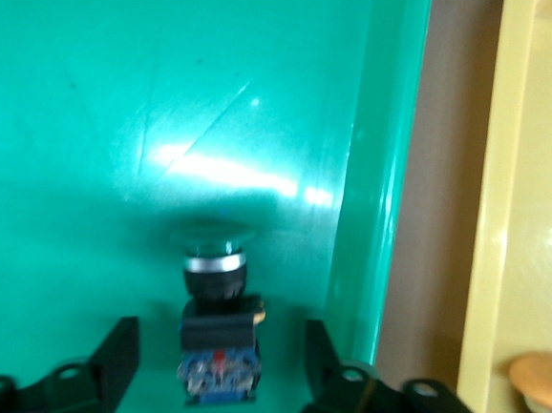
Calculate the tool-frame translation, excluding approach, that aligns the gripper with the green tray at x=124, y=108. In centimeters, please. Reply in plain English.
Just 5.3 centimetres left and 10.4 centimetres up.
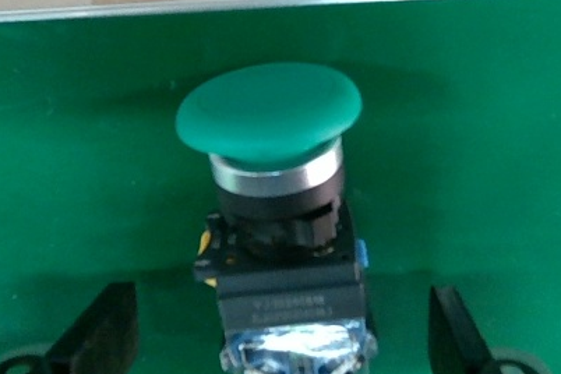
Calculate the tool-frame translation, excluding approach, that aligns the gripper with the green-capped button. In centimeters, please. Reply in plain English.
Just 0.4 centimetres left and 6.3 centimetres up.
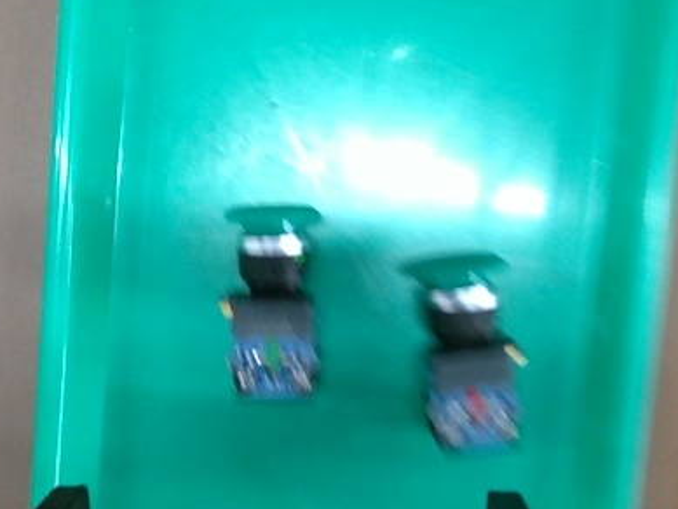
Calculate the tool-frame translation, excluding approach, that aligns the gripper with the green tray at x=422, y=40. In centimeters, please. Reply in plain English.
Just 4.8 centimetres right and 14.0 centimetres up.
